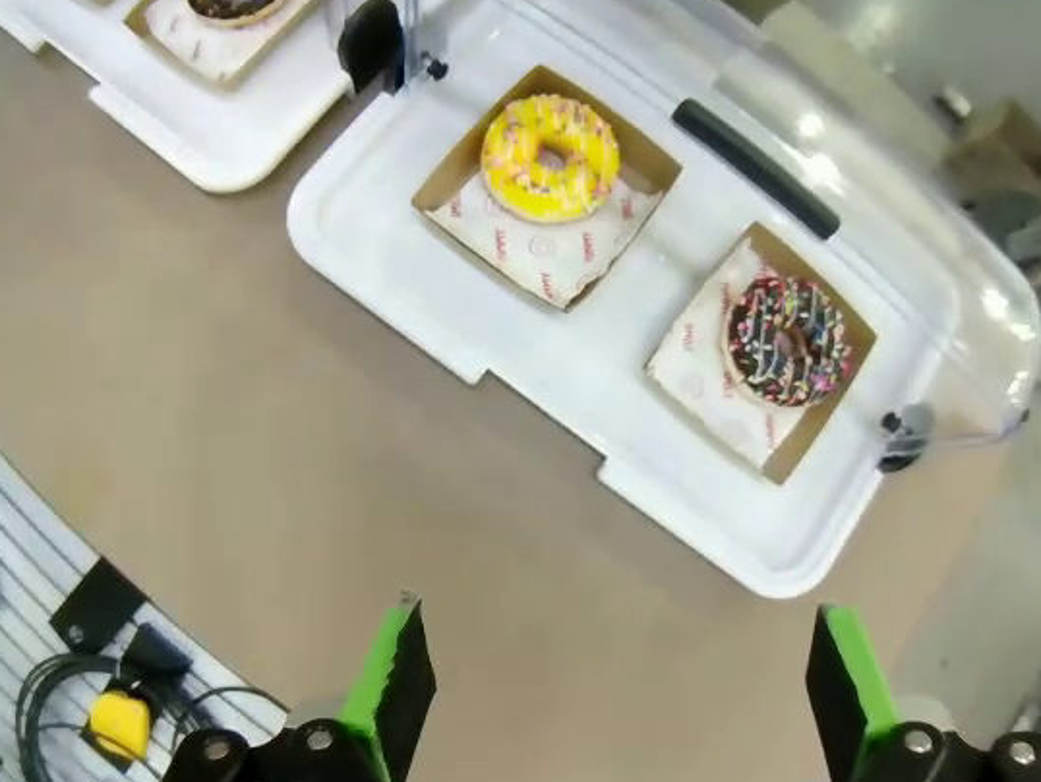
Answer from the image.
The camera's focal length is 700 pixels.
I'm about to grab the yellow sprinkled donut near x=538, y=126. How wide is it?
Approximately 3.7 inches.
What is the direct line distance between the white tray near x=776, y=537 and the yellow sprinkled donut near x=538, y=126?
Approximately 13.2 inches.
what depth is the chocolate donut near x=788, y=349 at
Approximately 18.8 inches.
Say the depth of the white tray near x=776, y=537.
Approximately 19.5 inches.
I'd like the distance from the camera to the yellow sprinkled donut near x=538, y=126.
Approximately 17.8 inches.
